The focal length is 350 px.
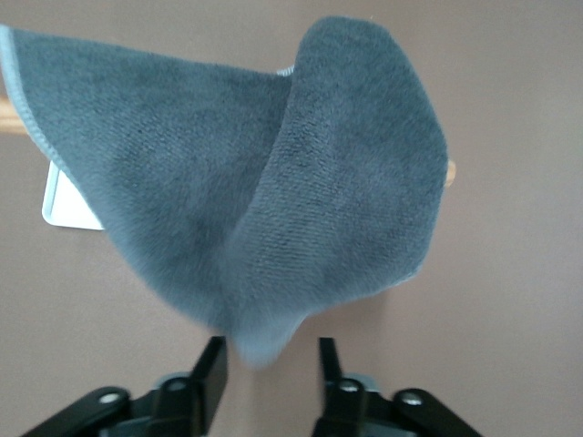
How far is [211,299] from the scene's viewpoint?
14.8 cm

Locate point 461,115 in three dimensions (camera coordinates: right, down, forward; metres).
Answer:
(0.147, -0.094, 0.308)

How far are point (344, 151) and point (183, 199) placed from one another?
7.2 cm

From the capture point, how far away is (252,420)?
0.256 metres

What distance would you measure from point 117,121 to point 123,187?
0.026m

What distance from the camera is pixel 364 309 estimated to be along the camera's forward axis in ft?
0.912

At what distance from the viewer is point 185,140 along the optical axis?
14.6 cm

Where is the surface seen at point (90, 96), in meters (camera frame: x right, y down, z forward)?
(-0.080, -0.049, 0.137)

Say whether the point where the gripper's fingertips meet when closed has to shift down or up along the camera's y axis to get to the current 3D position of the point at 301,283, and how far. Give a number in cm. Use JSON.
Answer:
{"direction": "up", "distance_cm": 3.7}

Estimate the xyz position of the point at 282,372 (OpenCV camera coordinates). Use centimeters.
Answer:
(-0.9, 11.3, 26.3)

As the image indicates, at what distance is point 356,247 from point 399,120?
5.8 cm

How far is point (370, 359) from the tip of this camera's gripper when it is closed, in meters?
0.138

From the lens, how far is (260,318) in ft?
0.482

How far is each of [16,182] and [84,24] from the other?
128 millimetres

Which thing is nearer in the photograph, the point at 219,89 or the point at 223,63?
the point at 219,89

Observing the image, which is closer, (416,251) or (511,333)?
(416,251)

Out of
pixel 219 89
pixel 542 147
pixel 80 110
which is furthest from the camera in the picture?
pixel 542 147

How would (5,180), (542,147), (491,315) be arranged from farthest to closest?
(542,147), (491,315), (5,180)

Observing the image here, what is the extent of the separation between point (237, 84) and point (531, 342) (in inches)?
12.39

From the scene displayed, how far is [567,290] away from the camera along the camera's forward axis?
0.309 metres

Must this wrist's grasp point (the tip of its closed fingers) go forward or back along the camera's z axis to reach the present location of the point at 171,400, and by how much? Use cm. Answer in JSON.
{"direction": "back", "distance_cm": 5.7}

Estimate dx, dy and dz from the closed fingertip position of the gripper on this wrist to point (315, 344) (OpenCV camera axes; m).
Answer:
(0.027, 0.031, 0.105)

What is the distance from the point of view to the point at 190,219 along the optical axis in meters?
0.150

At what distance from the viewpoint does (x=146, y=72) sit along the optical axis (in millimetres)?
148

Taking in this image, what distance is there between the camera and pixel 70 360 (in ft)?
0.791

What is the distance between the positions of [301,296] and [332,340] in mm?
27

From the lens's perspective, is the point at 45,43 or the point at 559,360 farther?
the point at 559,360
